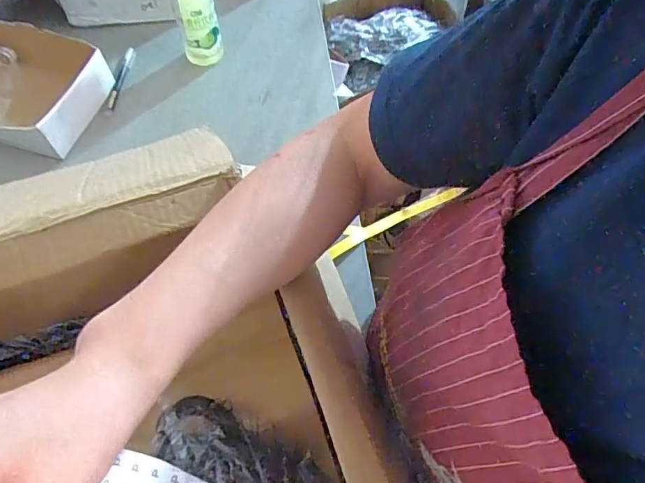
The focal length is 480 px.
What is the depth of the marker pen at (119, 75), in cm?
74.9
